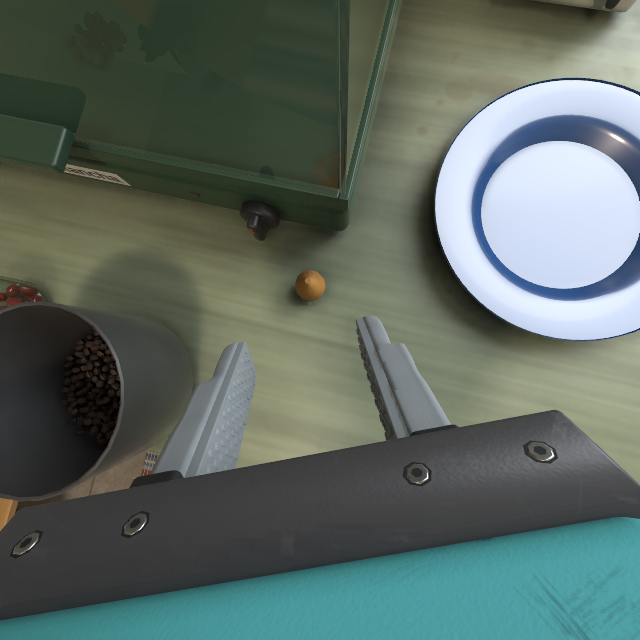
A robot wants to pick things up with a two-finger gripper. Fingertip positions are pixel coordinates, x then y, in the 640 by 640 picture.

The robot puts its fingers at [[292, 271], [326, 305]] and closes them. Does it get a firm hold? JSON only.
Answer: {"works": true}

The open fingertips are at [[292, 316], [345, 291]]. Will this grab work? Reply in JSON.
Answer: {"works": false, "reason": "slips"}

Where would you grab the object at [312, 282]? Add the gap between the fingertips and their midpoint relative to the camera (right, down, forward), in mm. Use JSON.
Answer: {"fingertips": [[284, 300], [336, 273]], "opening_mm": 42, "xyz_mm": [-7, -24, 234]}

